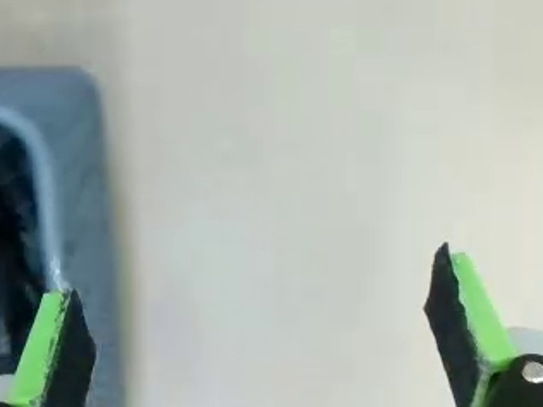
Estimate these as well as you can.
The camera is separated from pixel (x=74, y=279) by 0.263 m.
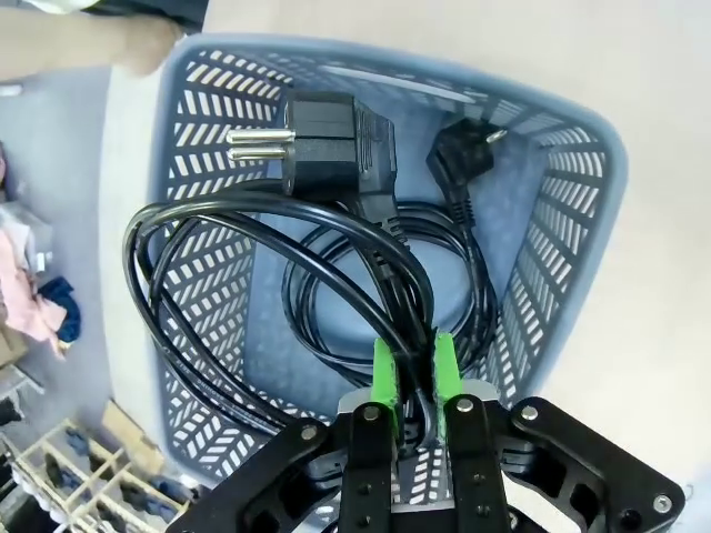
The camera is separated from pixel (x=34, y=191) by 1.715 m.
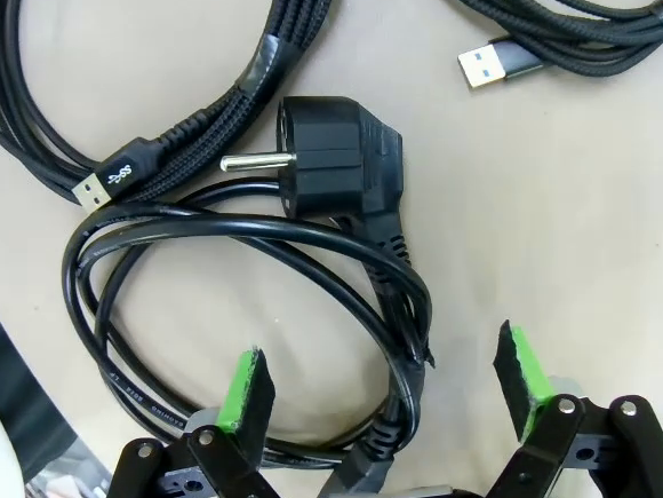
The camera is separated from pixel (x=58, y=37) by 0.133 m.
